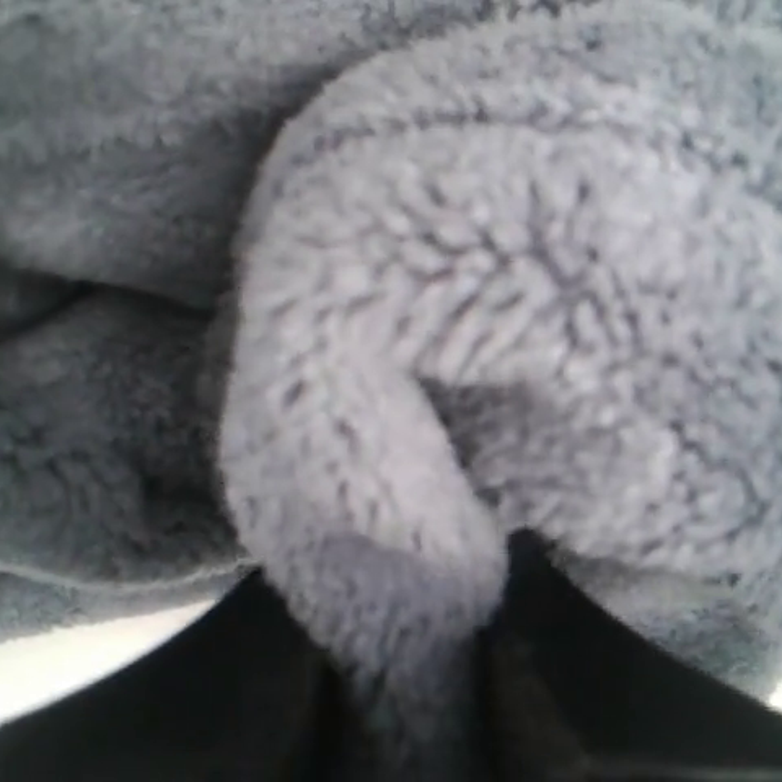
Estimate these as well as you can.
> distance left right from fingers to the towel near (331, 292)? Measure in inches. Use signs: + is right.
-0.3
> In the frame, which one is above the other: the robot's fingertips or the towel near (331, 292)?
the towel near (331, 292)
